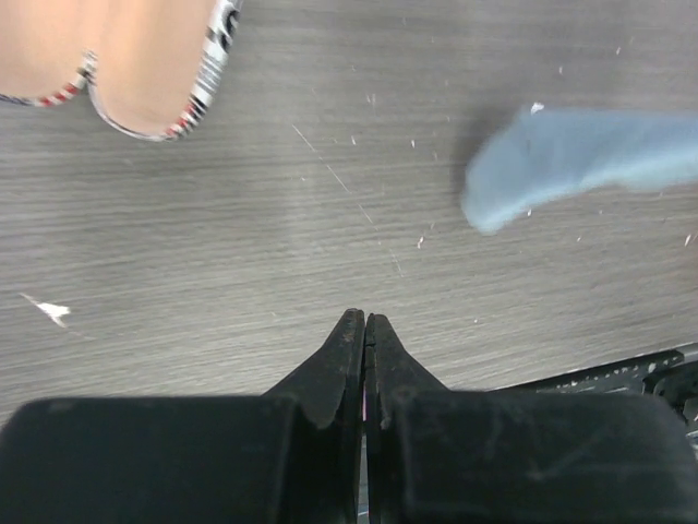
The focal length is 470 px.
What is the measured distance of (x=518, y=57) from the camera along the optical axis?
263 mm

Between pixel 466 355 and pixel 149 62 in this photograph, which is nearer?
pixel 149 62

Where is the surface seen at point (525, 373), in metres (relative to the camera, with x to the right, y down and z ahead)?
(0.129, 0.082, 0.337)

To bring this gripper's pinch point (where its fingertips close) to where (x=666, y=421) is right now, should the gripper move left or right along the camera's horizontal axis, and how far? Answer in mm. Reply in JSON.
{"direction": "right", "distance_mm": 18}

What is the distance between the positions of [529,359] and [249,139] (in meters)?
0.244

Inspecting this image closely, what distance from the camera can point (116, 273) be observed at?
0.755 feet

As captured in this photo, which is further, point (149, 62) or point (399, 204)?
point (399, 204)

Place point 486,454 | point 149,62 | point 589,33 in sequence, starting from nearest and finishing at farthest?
point 486,454 → point 149,62 → point 589,33

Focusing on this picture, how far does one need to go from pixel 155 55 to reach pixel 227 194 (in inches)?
2.75

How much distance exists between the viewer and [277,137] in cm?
23.5

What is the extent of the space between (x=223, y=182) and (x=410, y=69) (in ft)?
0.372

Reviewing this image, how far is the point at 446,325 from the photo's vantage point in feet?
0.989

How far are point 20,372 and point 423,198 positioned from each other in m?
0.222

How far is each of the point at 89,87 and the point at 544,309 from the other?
0.296 metres

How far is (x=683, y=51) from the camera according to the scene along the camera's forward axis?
0.299 meters

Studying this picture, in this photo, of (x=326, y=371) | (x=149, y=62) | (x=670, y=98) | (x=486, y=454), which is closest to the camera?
(x=486, y=454)

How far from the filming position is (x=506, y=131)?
26.4 cm

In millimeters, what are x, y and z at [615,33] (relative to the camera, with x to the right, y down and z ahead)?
(163, -140, 279)

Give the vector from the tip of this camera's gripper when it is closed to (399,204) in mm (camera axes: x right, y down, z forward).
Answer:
(25, -51, 117)

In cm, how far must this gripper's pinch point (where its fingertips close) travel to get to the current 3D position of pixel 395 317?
14.1

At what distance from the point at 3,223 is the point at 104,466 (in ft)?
0.735

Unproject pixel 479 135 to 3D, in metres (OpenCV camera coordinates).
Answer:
(0.076, -0.073, 0.270)

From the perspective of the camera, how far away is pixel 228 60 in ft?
0.717

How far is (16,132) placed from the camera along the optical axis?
0.662ft

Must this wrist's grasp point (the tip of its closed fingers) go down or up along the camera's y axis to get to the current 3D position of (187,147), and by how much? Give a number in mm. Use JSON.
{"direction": "up", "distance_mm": 72}

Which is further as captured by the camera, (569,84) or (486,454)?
(569,84)

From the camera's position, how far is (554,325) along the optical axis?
33.2 cm
